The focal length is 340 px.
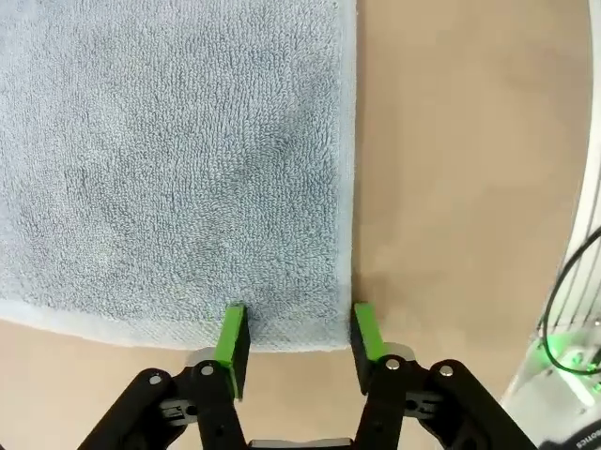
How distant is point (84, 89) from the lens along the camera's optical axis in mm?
118

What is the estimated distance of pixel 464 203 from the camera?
13.1 centimetres

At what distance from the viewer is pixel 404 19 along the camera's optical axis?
105mm

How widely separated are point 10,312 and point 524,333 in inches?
12.82

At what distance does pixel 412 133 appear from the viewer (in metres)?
0.121

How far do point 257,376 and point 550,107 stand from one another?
19.5cm

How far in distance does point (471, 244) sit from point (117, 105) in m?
0.163

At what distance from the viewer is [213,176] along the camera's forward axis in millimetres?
131

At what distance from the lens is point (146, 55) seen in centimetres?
11.3

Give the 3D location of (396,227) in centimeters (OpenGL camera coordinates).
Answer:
(4.0, 0.2, -13.6)

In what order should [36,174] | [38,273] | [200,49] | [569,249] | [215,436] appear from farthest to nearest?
[569,249] > [38,273] > [36,174] > [200,49] > [215,436]

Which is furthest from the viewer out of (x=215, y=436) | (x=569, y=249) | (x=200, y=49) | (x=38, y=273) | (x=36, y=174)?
(x=569, y=249)

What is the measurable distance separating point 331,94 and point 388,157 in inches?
1.27

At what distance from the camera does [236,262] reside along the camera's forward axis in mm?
145

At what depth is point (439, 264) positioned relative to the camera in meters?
0.142

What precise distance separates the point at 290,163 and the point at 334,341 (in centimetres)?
8.8

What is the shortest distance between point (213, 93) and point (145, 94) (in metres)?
0.029

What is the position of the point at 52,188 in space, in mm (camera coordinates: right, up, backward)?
(-121, 21, -135)

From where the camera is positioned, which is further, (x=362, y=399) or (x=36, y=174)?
(x=362, y=399)

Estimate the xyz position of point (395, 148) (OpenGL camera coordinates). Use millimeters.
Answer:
(37, 32, -124)

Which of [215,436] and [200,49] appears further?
[200,49]

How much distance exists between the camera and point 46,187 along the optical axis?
0.443 ft

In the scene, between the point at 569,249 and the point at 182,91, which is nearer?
the point at 182,91
